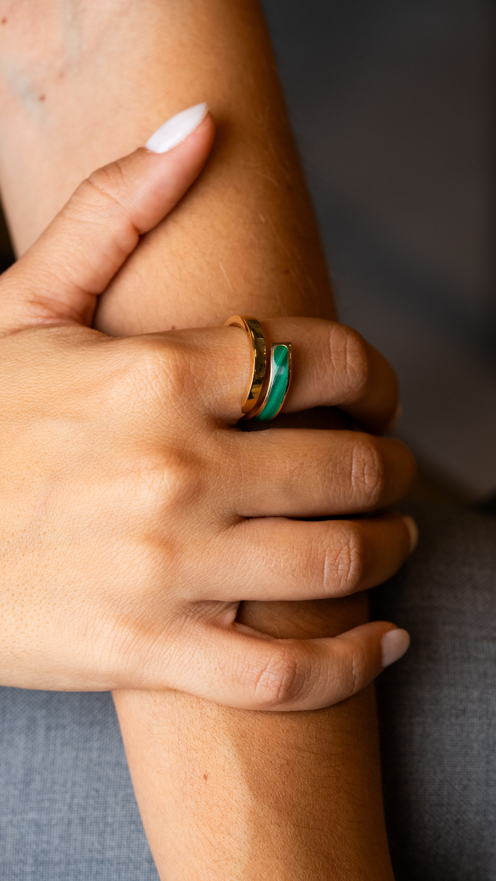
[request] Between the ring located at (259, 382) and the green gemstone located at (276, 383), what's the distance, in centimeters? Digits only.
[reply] 0.4
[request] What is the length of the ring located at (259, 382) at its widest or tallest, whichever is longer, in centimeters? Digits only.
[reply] 2.1
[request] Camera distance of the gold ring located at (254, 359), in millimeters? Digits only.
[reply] 163
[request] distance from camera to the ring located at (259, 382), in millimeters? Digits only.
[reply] 164
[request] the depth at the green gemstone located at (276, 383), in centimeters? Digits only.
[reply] 16.6
